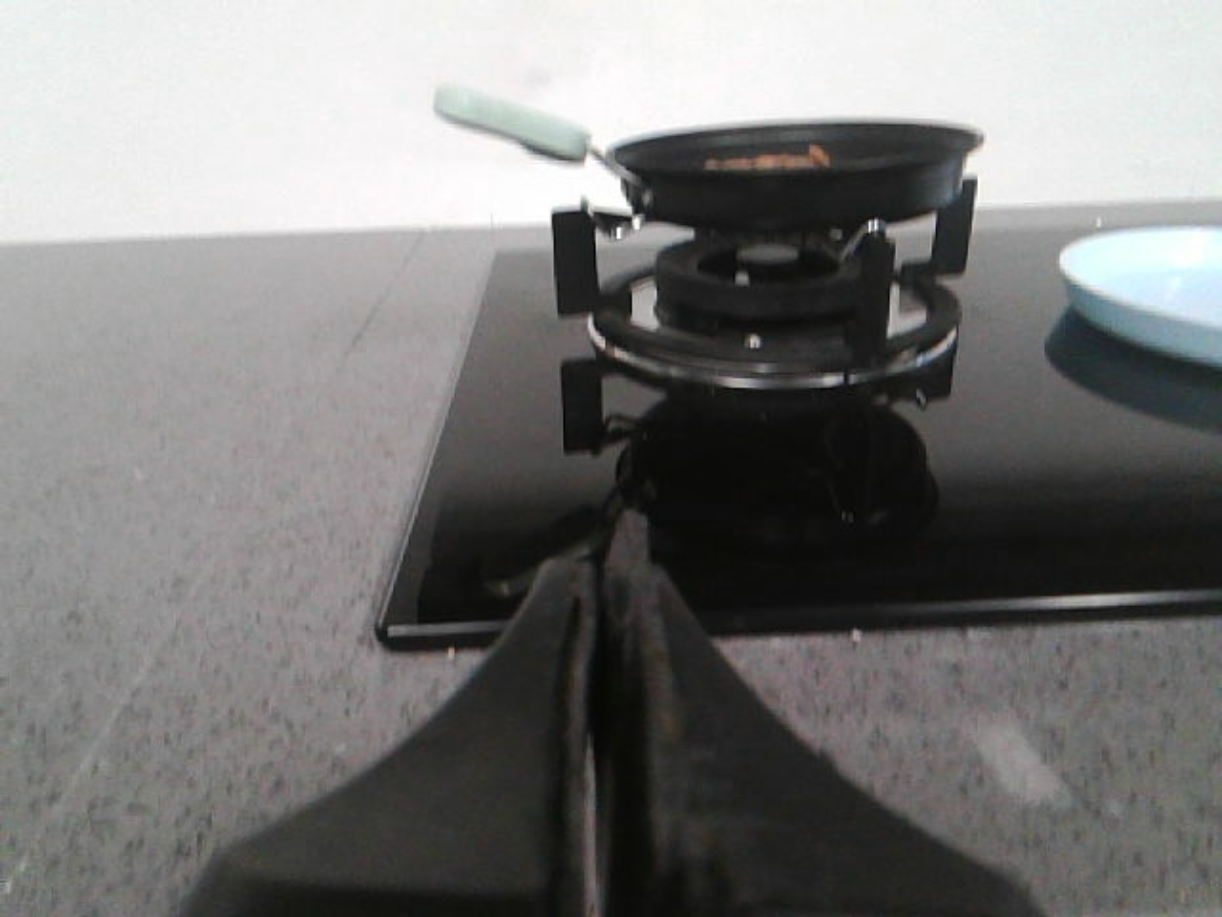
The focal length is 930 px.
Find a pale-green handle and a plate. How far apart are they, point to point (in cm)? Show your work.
Pale-green handle: pixel (541, 132), depth ≈ 37.4 cm
Plate: pixel (1165, 285), depth ≈ 46.7 cm
Difference in the image plane ≈ 30.6 cm
Depth difference = 46.7 − 37.4 = 9.3 cm
Total distance = √(difference in the image plane² + depth difference²) = √(30.6² + 9.3²) = 32.0 cm
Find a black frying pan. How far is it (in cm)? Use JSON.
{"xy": [892, 170], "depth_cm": 35.5}
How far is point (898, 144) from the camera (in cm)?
46.6
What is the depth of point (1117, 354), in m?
0.410
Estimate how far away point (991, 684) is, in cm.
22.7
